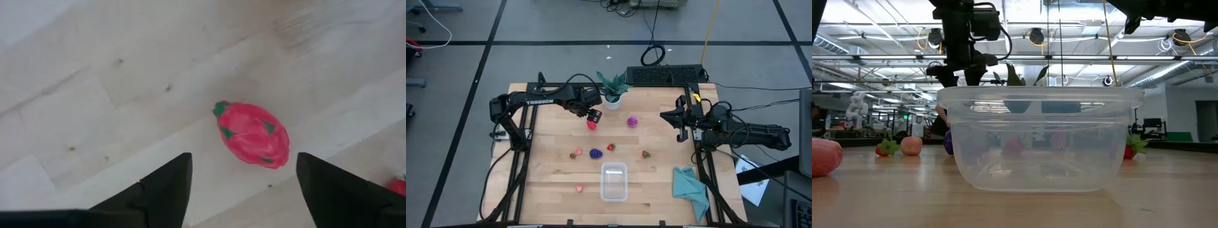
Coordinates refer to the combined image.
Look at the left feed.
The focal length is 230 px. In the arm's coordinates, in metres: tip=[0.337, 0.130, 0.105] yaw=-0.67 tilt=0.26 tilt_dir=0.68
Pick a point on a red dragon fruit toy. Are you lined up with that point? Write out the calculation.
Red dragon fruit toy: pixel (253, 134)
Where the gripper would land: (233, 140)
Offset right in the image ≈ 0.015 m
Offset up in the image ≈ 0.005 m
Image right, in the arm's axes = (cos(yaw), sin(yaw)) = (cos(-0.67), sin(-0.67)) = (0.784, -0.621)
Image up, in the arm's axes = (-sin(yaw), cos(yaw)) = (0.621, 0.784)
Move = offset right · image right + offset up · image up = 0.015 · (0.784, -0.621) + 0.005 · (0.621, 0.784) = (0.015, -0.005) m
New position = tip + move = (0.337, 0.130) + (0.015, -0.005) = (0.352, 0.125) m
Distance to move = √(0.015² + (-0.005)²) = 0.016 m
Lined up (within 0.02 m)? 0.016 < 0.02, so yes
